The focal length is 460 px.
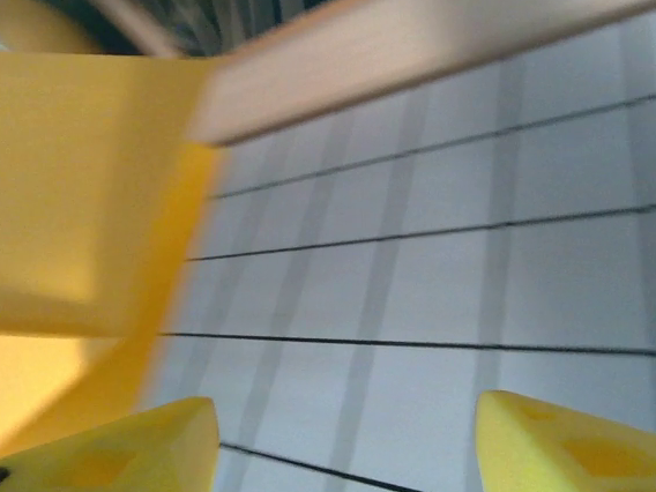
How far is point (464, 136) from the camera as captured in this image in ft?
1.40

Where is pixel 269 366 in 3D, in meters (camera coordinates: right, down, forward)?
(-0.053, 0.110, 0.417)

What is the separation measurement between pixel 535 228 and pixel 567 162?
62mm

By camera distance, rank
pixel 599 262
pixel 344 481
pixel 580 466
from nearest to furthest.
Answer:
pixel 580 466, pixel 599 262, pixel 344 481

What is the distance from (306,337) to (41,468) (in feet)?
1.15

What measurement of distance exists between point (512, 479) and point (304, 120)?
58.8 cm

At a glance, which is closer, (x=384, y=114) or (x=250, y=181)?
(x=384, y=114)

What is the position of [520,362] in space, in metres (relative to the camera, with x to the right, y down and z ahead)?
(0.126, 0.076, 0.295)

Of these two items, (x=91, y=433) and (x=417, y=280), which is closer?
(x=91, y=433)

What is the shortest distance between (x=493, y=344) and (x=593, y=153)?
16.7 centimetres

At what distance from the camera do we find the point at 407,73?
52.5 cm

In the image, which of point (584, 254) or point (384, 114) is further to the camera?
point (384, 114)

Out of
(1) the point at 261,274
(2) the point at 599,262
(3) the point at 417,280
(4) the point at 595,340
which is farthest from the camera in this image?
(1) the point at 261,274

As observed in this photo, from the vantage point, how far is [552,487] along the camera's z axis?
6.0cm

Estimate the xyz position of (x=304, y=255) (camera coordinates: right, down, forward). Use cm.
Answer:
(-2.4, 1.0, 46.9)

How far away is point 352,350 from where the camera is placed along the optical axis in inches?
14.74

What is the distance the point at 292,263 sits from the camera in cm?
47.3

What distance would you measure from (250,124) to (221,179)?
93 millimetres

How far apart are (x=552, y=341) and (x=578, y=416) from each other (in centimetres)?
24.0

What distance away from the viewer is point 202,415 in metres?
0.09

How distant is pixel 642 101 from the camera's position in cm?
34.5

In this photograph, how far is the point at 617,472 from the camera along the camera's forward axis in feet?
0.22

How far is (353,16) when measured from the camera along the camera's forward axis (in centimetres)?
48.6
